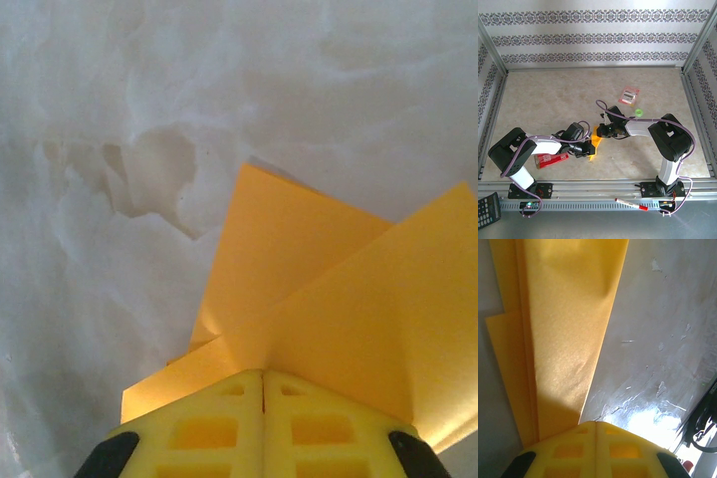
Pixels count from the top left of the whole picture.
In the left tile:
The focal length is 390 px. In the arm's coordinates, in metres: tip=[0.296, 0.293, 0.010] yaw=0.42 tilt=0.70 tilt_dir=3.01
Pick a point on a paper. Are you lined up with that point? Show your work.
Paper: at (369, 299)
Spot straight below the gripper: (267, 388)
Error right in the image: about 0.027 m
Error up in the image: about 0.028 m
Image right, in the arm's axes = (cos(yaw), sin(yaw)) = (cos(0.42), sin(0.42)) = (0.913, 0.408)
Image up, in the arm's axes = (-sin(yaw), cos(yaw)) = (-0.408, 0.913)
Move = error right * image right + error up * image up = 0.027 * (0.913, 0.408) + 0.028 * (-0.408, 0.913) = (0.013, 0.037) m
New position = tip + move = (0.296, 0.293) + (0.013, 0.037) = (0.309, 0.330) m
Distance to move = sqrt(0.013^2 + 0.037^2) = 0.039 m
Lined up (within 0.02 m)? 0.039 >= 0.02, so no
